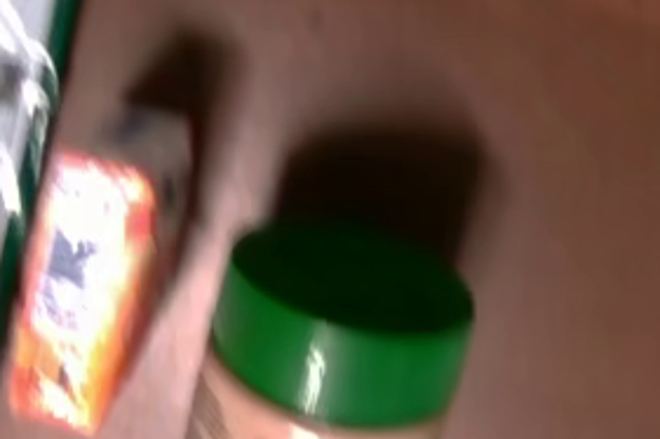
Q1. Quick check: width of the green plastic lid at pixel (344, 311)? Tell me briefly.
A1. The real-world width of the green plastic lid at pixel (344, 311) is close to 60 millimeters.

Q2. From where this photo was taken, how far away is the green plastic lid at pixel (344, 311)? Tell me briefly.
A2. From the lens, the green plastic lid at pixel (344, 311) is about 178 millimeters away.

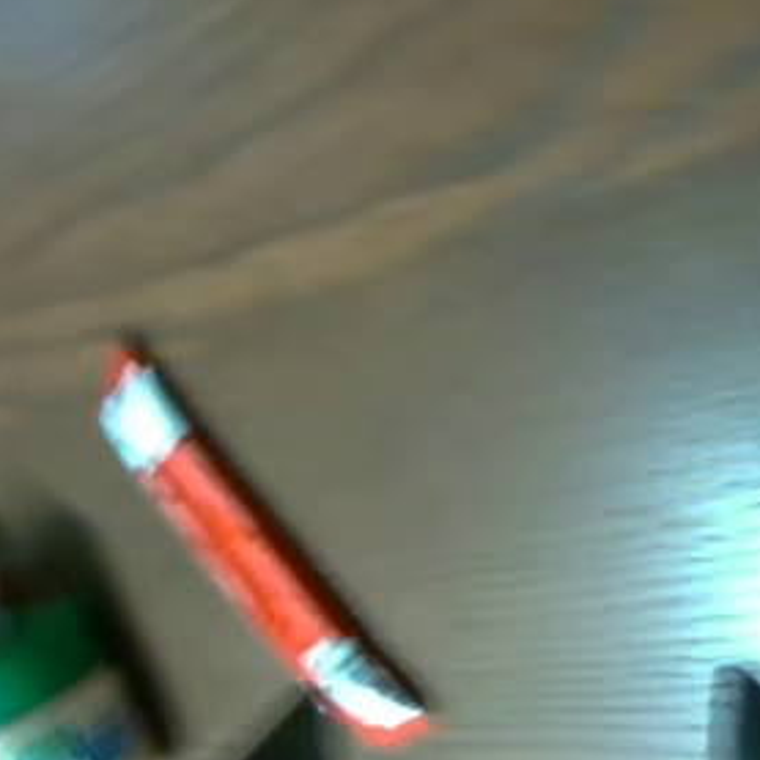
Q3. From where this photo was taken, how far away is the narrow red stick packet at pixel (300, 621)? Tell me briefly.
A3. From the lens, the narrow red stick packet at pixel (300, 621) is about 283 millimeters away.

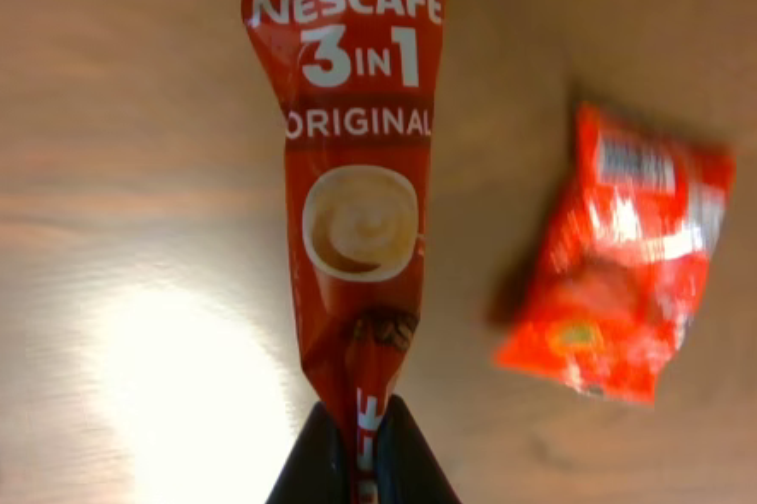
Q4. From where this photo was taken, how far away is the crinkled red plastic packet at pixel (633, 234)? Tell me briefly.
A4. From the lens, the crinkled red plastic packet at pixel (633, 234) is about 323 millimeters away.

